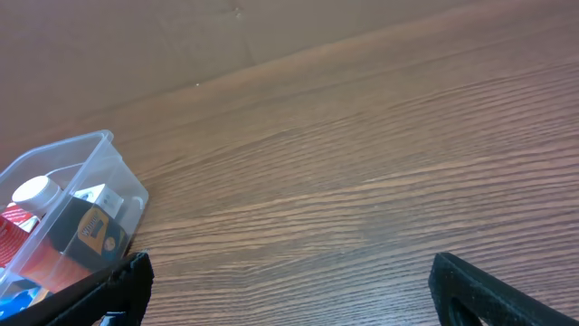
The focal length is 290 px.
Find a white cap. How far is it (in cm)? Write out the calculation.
Location: (34, 195)
Edges: (25, 209), (48, 178)
Apparent span = √((48 - 25)² + (209 - 178)²) = 39 px
Real span ≈ 3.2 cm
Depth = focal length · real span / apparent span = 290 · 3.2 / 39 = 23.8 cm
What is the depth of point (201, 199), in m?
0.35
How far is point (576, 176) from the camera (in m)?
0.24
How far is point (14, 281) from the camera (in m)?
0.23
